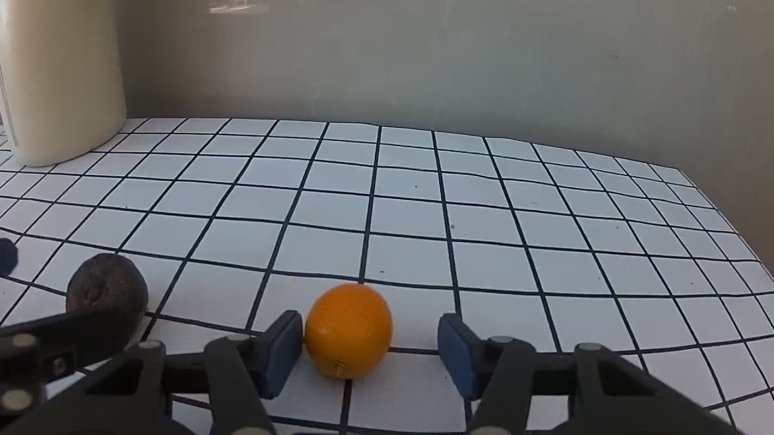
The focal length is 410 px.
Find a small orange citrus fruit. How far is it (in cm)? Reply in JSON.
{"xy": [348, 329], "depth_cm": 11.7}
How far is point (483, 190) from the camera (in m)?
0.268
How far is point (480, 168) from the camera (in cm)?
29.4
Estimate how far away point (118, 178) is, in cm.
25.5
